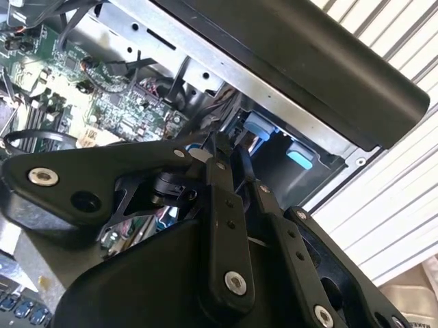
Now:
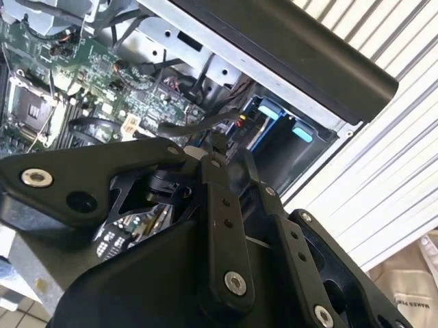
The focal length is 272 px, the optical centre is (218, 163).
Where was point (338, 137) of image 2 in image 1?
[346, 166]
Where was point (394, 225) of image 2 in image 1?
[398, 245]
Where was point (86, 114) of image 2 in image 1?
[51, 119]
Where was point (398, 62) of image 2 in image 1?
[411, 66]
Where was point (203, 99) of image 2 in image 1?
[186, 104]
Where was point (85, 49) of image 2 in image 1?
[47, 43]
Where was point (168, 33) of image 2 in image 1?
[135, 26]
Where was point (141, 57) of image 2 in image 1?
[113, 54]
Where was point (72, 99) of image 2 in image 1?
[34, 101]
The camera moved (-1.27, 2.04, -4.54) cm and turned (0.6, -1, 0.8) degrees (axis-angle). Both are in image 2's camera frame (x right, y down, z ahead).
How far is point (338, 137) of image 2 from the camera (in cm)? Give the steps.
Match in image 1: (346, 166)
Lens distortion: small
With the camera's turn undone = (346, 166) rotated by (-0.6, 1, -0.8) degrees = (352, 167)
Shift in y = 167 - 137 = 30 px
Pixels from centre = 167 - 163 = 4 px
Depth = (focal length * move down - pixels from centre * move ahead) / shift = (272 * 2.04 - 4 * (-4.54)) / 30 = (554.88 - (-18.16)) / 30 = 573.04 / 30 = 19.1 cm
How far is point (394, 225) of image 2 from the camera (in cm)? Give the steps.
Match in image 1: (398, 245)
Lens distortion: small
With the camera's turn undone = (398, 245) rotated by (-0.6, 1, -0.8) degrees = (407, 247)
Shift in y = 247 - 225 = 22 px
Pixels from centre = 247 - 163 = 84 px
Depth = (focal length * move down - pixels from centre * move ahead) / shift = (272 * 2.04 - 84 * (-4.54)) / 22 = (554.88 - (-381.36)) / 22 = 936.24 / 22 = 42.6 cm
